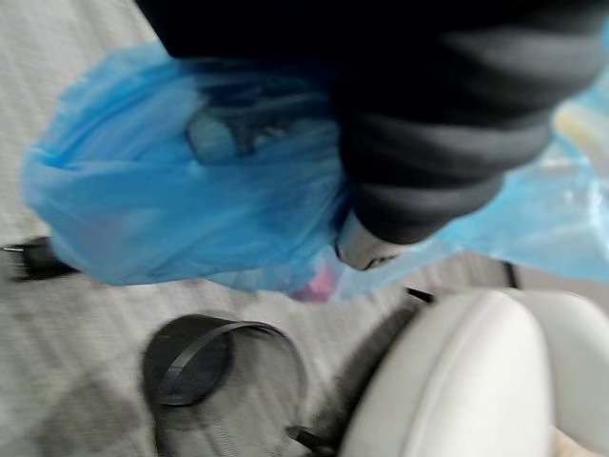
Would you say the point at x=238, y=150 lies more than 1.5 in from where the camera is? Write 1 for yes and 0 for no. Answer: 1
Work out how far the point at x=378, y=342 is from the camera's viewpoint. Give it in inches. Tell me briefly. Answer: Depth: 39.7 in.
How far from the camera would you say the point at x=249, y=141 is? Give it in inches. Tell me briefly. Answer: 3.7 in from the camera.
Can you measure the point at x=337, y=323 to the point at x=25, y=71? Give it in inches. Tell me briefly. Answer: I'd say 34.0 in.
